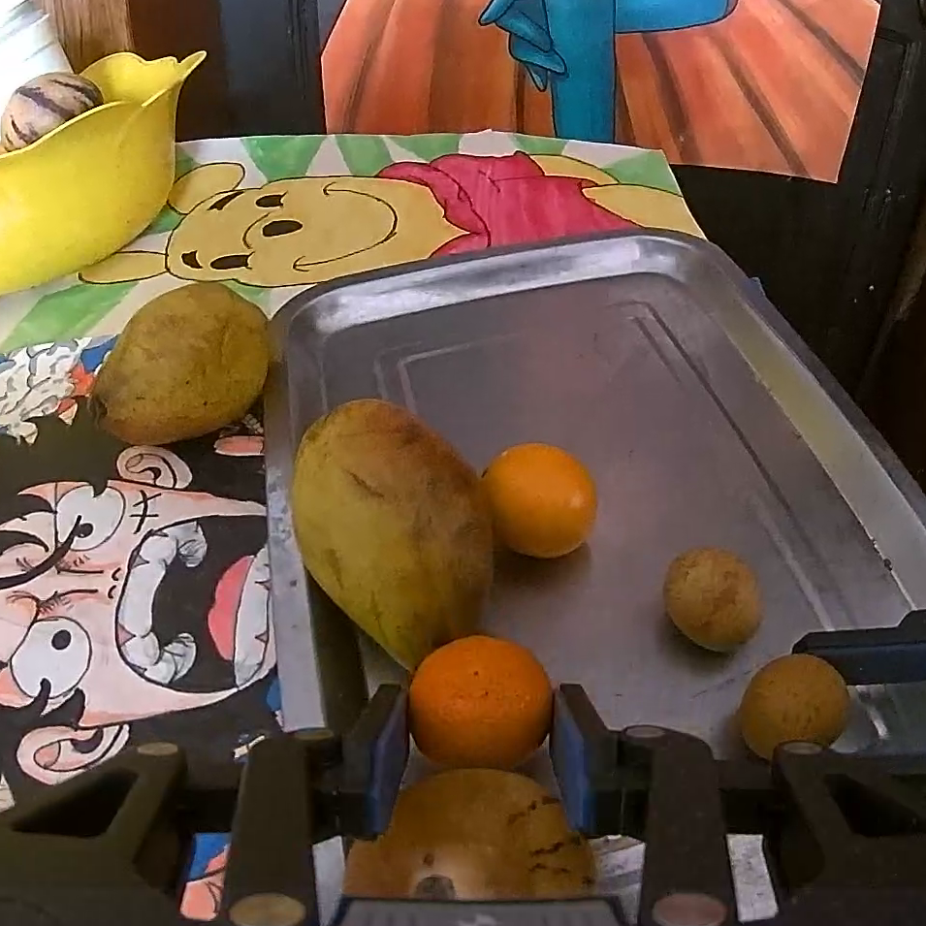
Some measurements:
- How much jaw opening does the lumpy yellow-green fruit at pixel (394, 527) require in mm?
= 65
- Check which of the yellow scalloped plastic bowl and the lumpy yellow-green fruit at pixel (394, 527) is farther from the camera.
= yellow scalloped plastic bowl
